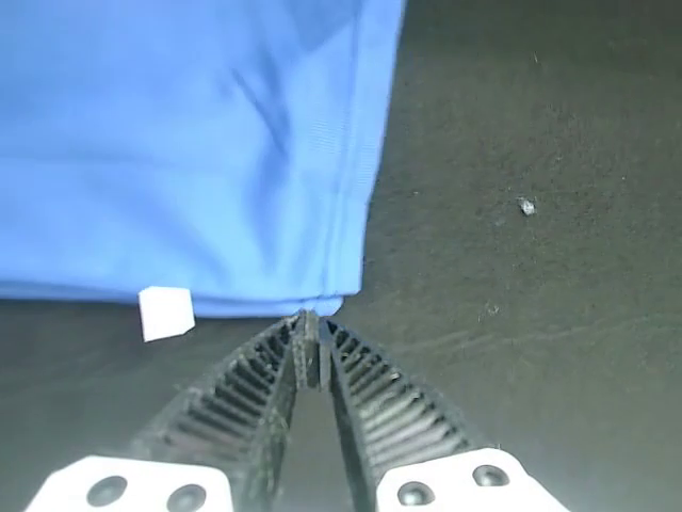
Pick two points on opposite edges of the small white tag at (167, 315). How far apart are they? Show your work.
True size ≈ 2.0 cm
Edges: (163, 287), (170, 336)
Size in pixels = √((170 − 163)² + (336 − 287)²) = 49 px
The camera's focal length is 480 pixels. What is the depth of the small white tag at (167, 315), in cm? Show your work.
Distance from the camera = focal length × true size ÷ size in pixels = 480 × 2.0 ÷ 49 = 19.6 cm
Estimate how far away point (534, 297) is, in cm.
25.5
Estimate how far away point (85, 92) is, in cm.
18.5
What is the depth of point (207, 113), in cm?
19.7
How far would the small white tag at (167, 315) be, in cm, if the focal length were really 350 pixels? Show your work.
Distance from the camera = focal length × true size ÷ size in pixels = 350 × 2.0 ÷ 49 = 14.3 cm
